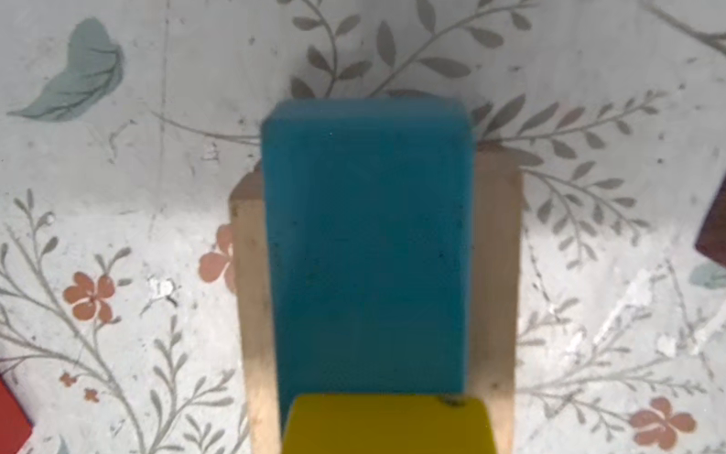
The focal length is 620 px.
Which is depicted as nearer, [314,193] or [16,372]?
[314,193]

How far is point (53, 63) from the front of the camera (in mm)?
128

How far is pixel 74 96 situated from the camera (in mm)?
130

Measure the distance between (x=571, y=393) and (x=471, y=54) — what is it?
78 mm

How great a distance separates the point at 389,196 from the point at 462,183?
0.034ft

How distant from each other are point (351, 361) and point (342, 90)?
5.4 cm

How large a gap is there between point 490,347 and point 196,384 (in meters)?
0.077

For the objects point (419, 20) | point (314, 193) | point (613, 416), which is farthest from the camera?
point (613, 416)

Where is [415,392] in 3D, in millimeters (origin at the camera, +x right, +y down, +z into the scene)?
(8, 23, 97)

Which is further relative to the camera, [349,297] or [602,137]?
[602,137]

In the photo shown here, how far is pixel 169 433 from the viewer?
0.159 meters

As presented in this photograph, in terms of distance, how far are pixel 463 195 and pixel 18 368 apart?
0.409ft

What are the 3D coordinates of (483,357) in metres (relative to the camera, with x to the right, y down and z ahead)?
(0.021, 0.021, 0.110)

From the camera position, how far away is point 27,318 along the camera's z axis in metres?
0.150

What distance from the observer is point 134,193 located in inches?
5.38

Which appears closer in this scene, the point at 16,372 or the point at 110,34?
the point at 110,34

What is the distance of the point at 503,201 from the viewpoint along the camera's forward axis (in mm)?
101

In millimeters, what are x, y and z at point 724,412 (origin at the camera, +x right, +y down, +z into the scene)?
(84, 40, 146)

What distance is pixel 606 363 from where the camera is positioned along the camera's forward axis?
143 mm

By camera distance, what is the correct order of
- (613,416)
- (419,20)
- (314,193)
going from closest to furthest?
1. (314,193)
2. (419,20)
3. (613,416)

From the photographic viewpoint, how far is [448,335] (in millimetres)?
93

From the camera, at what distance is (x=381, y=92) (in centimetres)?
12.5

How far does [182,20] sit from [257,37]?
0.015 meters
